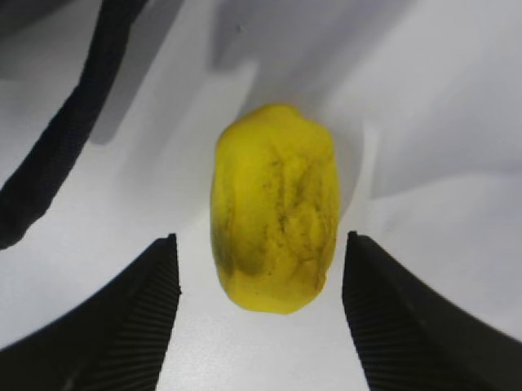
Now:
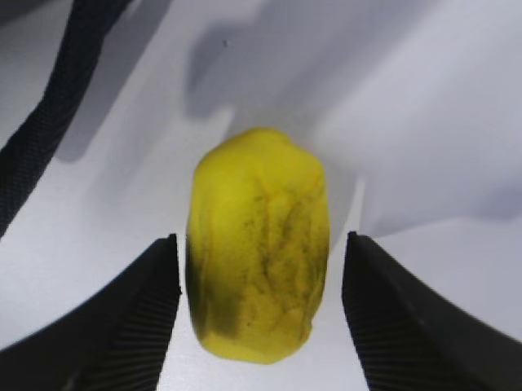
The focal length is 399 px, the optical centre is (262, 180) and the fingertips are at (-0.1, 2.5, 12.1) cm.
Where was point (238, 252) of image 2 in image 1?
[258, 210]
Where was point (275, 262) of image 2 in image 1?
[290, 219]
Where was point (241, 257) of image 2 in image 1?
[260, 215]
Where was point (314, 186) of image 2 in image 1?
[323, 153]
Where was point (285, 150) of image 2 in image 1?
[297, 121]
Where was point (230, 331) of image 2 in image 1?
[253, 281]
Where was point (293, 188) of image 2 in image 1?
[304, 154]
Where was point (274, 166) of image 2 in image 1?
[287, 135]
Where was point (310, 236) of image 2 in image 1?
[321, 196]
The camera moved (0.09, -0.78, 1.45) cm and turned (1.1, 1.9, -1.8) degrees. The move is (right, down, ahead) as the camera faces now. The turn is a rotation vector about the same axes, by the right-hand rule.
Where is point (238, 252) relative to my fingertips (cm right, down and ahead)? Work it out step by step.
In image 1: (258, 210)
Lens distortion: small
With the camera's turn undone = (258, 210) rotated by (-1.1, -1.9, 1.8) degrees = (244, 217)
Disparity in y = 217 - 252 = -35 px
Pixels from centre = 217 - 180 = 37 px
Depth = (focal length * move down - pixels from centre * move ahead) / disparity = (399 * (-0.78) - 37 * 1.45) / (-35) = (-311.22 - 53.65) / (-35) = -364.87 / (-35) = 10.4 cm
Right of the camera = (x - centre x) * depth / focal length = (238 - 262) * 10.4 / 399 = -0.6 cm
Down from the camera = (y - centre y) * depth / focal length = (252 - 180) * 10.4 / 399 = 1.9 cm
From the fingertips = (right, down, depth) - fingertips = (-0.6, 1.9, 10.4) - (-0.1, 2.5, 12.1) = (-0.5, -0.6, -1.7) cm
Between the fingers? maybe
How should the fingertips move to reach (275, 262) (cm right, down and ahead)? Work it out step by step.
In image 1: (290, 219)
Lens distortion: small
With the camera's turn undone = (290, 219) rotated by (-1.1, -1.9, 1.8) degrees = (275, 227)
Disparity in y = 227 - 262 = -35 px
Pixels from centre = 227 - 180 = 47 px
Depth = (focal length * move down - pixels from centre * move ahead) / disparity = (399 * (-0.78) - 47 * 1.45) / (-35) = (-311.22 - 68.15) / (-35) = -379.37 / (-35) = 10.8 cm
Right of the camera = (x - centre x) * depth / focal length = (275 - 262) * 10.8 / 399 = 0.4 cm
Down from the camera = (y - centre y) * depth / focal length = (262 - 180) * 10.8 / 399 = 2.2 cm
From the fingertips = (right, down, depth) - fingertips = (0.4, 2.2, 10.8) - (-0.1, 2.5, 12.1) = (0.5, -0.3, -1.3) cm
Between the fingers? yes
